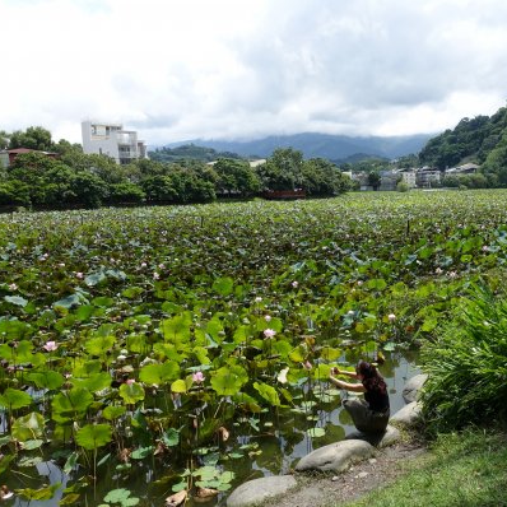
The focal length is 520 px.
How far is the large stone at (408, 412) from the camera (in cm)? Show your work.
Endpoints: (392, 424), (421, 402)
Real size ≈ 31.7 cm
Size in pixels = √((421 - 392)² + (424 - 402)²) = 36 px
Depth = focal length × real size / size in pixels = 520 × 31.7 / 36 = 457.9 cm
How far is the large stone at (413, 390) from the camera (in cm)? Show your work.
Endpoints: (419, 374), (407, 403)
Real size ≈ 32.9 cm
Size in pixels = √((419 - 407)² + (403 - 374)²) = 31 px
Depth = focal length × real size / size in pixels = 520 × 32.9 / 31 = 551.9 cm
